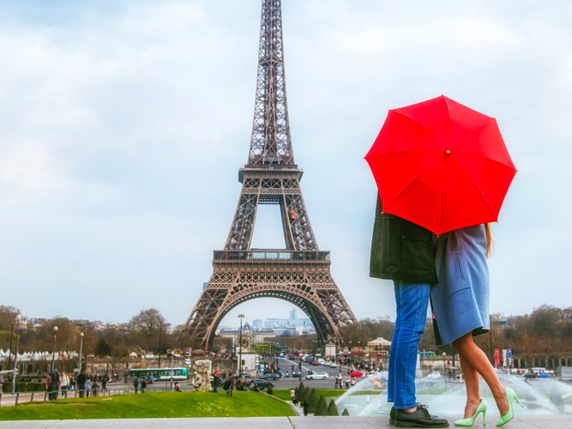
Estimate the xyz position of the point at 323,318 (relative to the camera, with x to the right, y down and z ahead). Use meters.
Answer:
(3.61, 9.94, 60.79)

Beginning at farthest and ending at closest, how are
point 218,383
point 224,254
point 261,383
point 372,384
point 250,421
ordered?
1. point 224,254
2. point 261,383
3. point 218,383
4. point 372,384
5. point 250,421

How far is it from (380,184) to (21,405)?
15.8 meters

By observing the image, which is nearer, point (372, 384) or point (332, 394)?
point (372, 384)

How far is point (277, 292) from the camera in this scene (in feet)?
199

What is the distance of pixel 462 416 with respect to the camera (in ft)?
20.7

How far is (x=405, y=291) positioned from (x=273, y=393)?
3207 cm

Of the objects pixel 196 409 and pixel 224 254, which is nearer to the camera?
pixel 196 409

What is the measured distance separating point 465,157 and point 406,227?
2.63 feet

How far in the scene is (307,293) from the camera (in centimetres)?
5810

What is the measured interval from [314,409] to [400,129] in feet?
52.3

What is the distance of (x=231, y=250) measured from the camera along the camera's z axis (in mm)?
58874

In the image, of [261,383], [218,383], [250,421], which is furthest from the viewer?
[261,383]

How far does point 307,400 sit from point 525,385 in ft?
28.0

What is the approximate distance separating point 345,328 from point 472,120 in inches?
2109

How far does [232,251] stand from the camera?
59.2m

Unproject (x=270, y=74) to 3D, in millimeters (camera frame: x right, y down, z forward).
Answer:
(-1523, -13943, 63472)

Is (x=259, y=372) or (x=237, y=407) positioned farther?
(x=259, y=372)

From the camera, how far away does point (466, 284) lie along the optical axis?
18.4 ft

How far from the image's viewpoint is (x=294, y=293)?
190ft

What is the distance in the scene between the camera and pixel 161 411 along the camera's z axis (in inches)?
751

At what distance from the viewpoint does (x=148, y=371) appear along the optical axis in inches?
1997

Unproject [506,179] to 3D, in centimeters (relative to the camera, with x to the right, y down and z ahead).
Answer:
(203, -32, 585)
